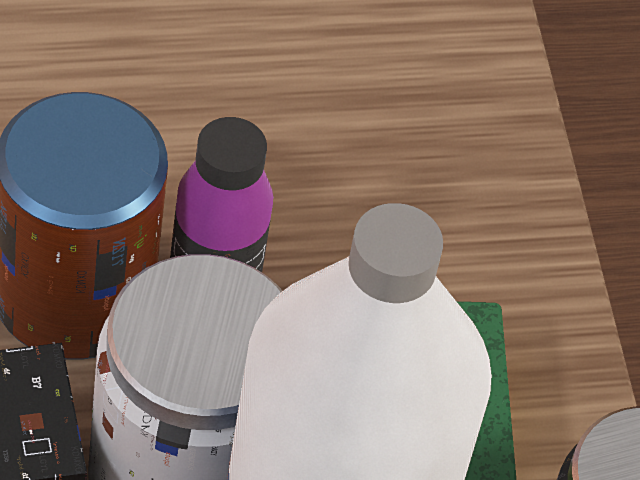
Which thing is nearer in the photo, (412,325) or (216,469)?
(412,325)

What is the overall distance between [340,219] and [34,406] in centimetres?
22.3

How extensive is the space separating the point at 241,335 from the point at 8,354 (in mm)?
109

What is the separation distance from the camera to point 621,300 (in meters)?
2.17

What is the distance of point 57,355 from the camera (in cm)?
113.5

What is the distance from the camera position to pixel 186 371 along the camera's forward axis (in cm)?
107.8

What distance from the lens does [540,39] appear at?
1.36 m

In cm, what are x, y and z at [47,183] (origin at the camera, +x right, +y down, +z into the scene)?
(-11.6, -2.4, 113.9)

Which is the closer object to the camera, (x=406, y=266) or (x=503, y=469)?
(x=406, y=266)

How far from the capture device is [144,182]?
1145 mm

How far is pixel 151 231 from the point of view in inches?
45.86

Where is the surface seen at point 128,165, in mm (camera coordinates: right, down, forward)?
(-82, -32, 1149)

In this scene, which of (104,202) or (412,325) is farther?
(104,202)

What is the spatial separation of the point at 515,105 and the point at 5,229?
298 mm

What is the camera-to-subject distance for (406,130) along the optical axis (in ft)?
4.33

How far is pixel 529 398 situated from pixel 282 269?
0.13 meters

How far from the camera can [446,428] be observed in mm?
933
